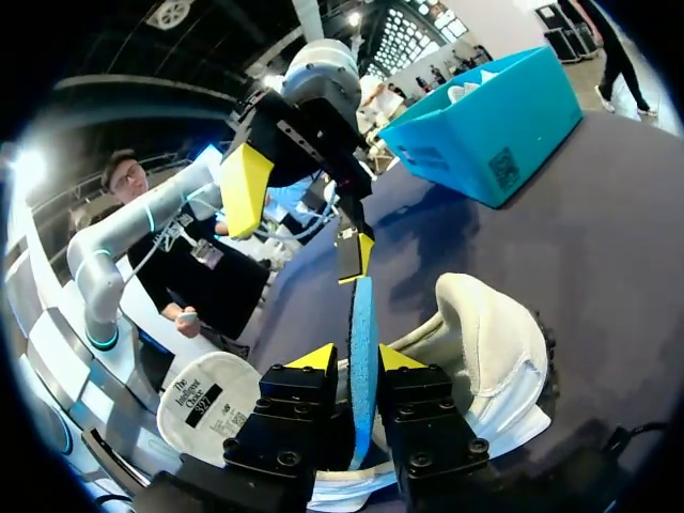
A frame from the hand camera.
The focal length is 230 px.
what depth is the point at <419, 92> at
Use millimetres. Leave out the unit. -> 5843
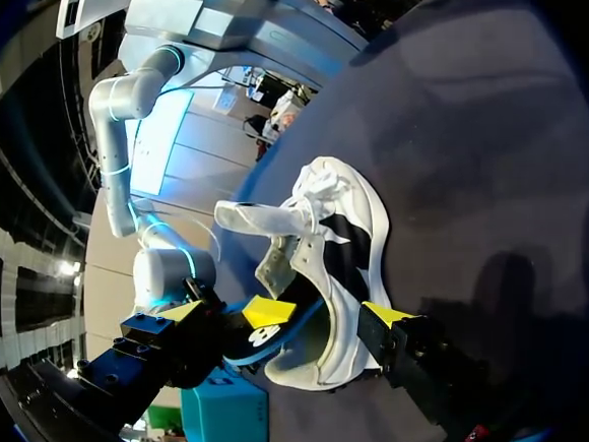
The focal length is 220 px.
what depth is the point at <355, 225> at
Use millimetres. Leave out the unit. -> 212
